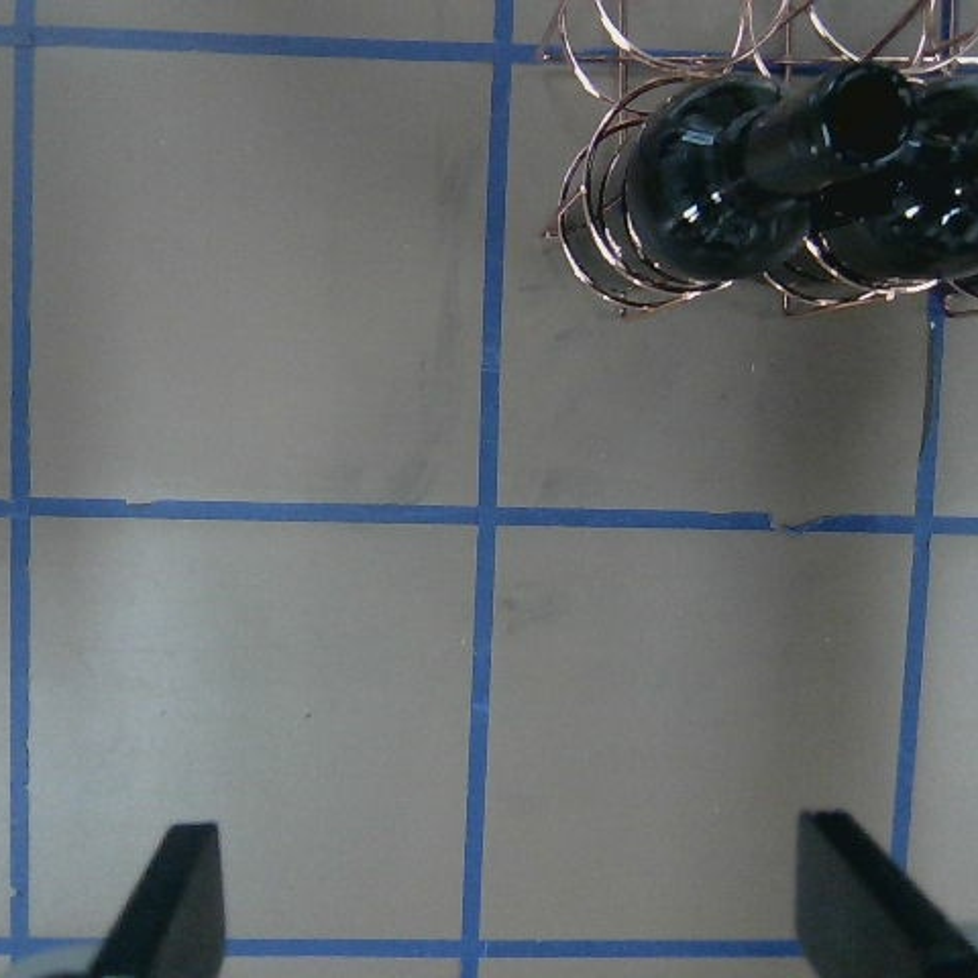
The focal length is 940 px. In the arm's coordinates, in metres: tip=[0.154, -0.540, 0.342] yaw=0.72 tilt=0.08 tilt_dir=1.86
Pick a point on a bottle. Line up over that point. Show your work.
Bottle: pixel (728, 164)
Where the gripper would land: (437, 584)
Offset right in the picture ~ 0.094 m
Offset up in the picture ~ 0.161 m
Picture right, in the arm's axes = (cos(yaw), sin(yaw)) = (cos(0.72), sin(0.72)) = (0.752, 0.659)
Picture up, in the arm's axes = (-sin(yaw), cos(yaw)) = (-0.659, 0.752)
Move = offset right * picture right + offset up * picture up = 0.094 * (0.752, 0.659) + 0.161 * (-0.659, 0.752) = (-0.035, 0.183) m
Goal = tip + move = (0.154, -0.540) + (-0.035, 0.183) = (0.119, -0.357) m
Distance to move = sqrt((-0.035)**2 + 0.183**2) = 0.186 m
Lined up to begin with (within 0.02 m)? 0.186 >= 0.02, so no
